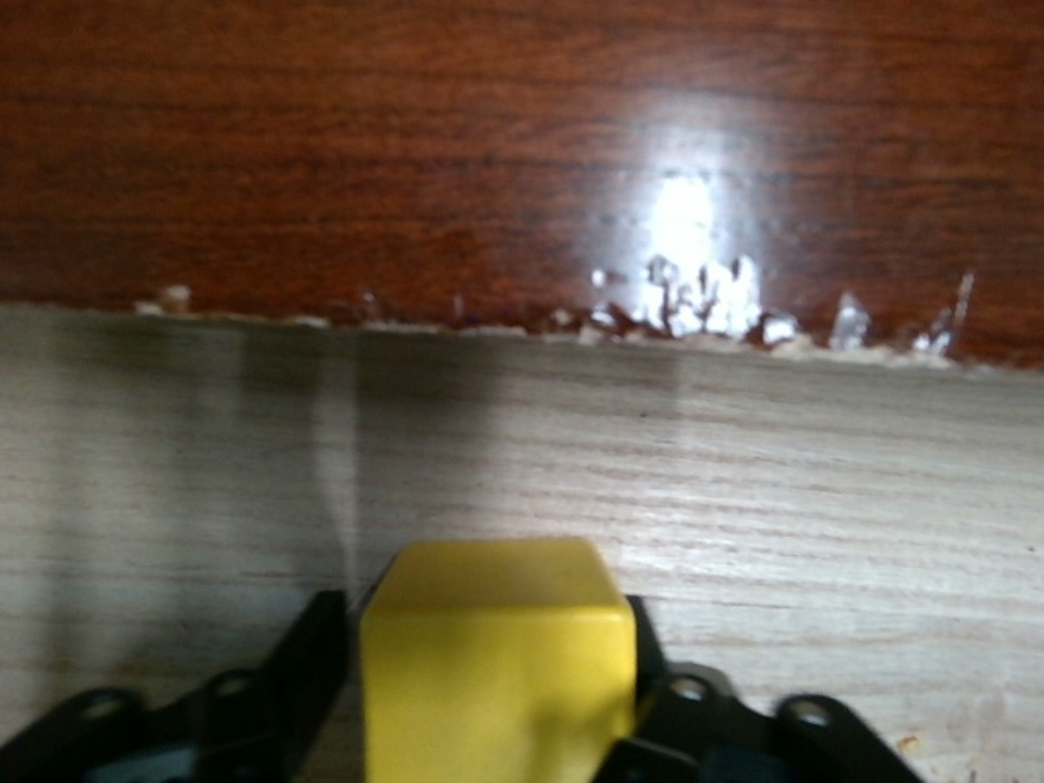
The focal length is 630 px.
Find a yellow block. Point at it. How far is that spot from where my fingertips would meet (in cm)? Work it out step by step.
Where the fingertips would meet: at (484, 623), depth ≈ 16.4 cm
Yellow block: at (498, 643), depth ≈ 11.2 cm
Ahead = object depth - fingertip depth = 11.2 - 16.4 = -5.2 cm
Right of the fingertips ≈ 0.6 cm
Down from the fingertips ≈ -1.5 cm
Total distance = √(ahead² + right² + down²) = √((-5.2)² + 0.6² + (-1.5)²) = 5.4 cm
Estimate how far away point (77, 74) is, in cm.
6.9
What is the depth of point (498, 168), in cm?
7.2
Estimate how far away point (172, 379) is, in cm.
15.4
